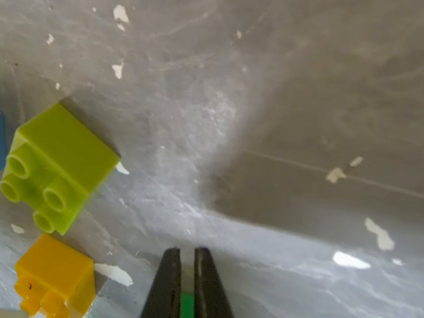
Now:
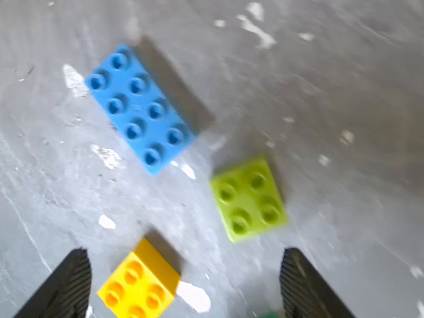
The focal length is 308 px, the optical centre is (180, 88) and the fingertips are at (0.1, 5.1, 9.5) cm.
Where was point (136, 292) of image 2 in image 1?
[40, 301]
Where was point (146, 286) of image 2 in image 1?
[44, 292]
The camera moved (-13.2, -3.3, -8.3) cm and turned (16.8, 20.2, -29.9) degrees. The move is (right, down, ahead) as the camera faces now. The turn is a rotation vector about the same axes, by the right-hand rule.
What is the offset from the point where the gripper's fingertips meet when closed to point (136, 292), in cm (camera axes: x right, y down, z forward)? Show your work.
Same point in image 1: (40, 301)
Lens distortion: small
Corrected for the turn = (40, 301) rotated by (-16.8, -20.2, 29.9) degrees = (-431, 382)
Disparity in x = -431 - 136 = -567 px
Pixels from centre = -431 - 180 = -611 px
Depth = (focal length · move right - pixels from centre · move ahead) / disparity = (308 · (-13.2) - (-611) · (-8.3)) / (-567) = (-4065.6 - 5071.3) / (-567) = -9136.9 / (-567) = 16.1 cm
Right of the camera ≈ -2.3 cm
Down from the camera ≈ 10.0 cm
Offset = (right, down, depth) - fingertips = (-2.3, 10.0, 16.1) - (0.1, 5.1, 9.5) = (-2.4, 4.9, 6.6) cm
Between the fingers? no
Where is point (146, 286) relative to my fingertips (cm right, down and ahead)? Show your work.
Same point in image 1: (44, 292)
Lens distortion: small
Corrected for the turn = (44, 292) rotated by (-16.8, -20.2, 29.9) degrees = (-403, 365)
Disparity in x = -403 - 146 = -549 px
Pixels from centre = -403 - 180 = -583 px
Depth = (focal length · move right - pixels from centre · move ahead) / disparity = (308 · (-13.2) - (-583) · (-8.3)) / (-549) = (-4065.6 - 4838.9) / (-549) = -8904.5 / (-549) = 16.2 cm
Right of the camera ≈ -1.8 cm
Down from the camera ≈ 9.8 cm
Offset = (right, down, depth) - fingertips = (-1.8, 9.8, 16.2) - (0.1, 5.1, 9.5) = (-1.9, 4.7, 6.7) cm
Between the fingers? no
